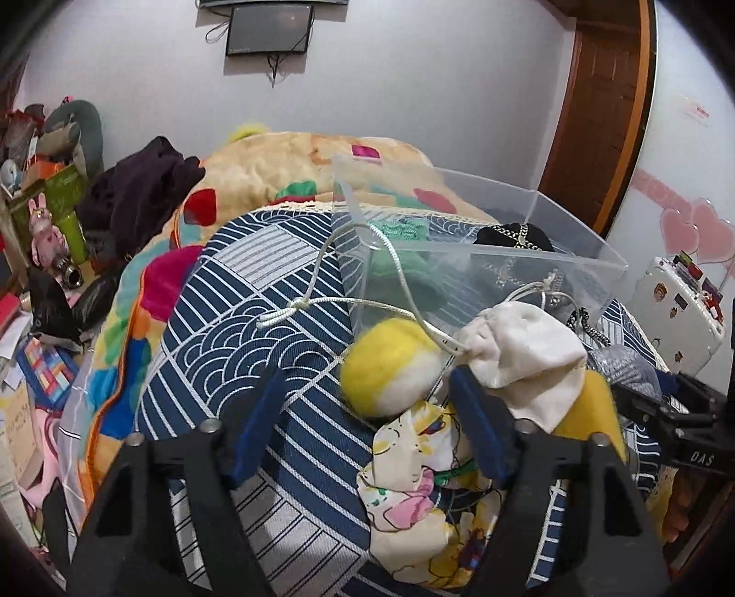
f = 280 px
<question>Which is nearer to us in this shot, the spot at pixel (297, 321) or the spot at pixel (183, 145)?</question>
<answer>the spot at pixel (297, 321)</answer>
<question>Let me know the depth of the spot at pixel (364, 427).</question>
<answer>126 millimetres</answer>
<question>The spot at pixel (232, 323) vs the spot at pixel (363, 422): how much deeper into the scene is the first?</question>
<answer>32 millimetres</answer>
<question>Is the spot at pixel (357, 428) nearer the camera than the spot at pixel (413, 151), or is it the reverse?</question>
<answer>the spot at pixel (357, 428)</answer>
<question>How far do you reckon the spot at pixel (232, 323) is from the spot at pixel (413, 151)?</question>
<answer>845 millimetres</answer>
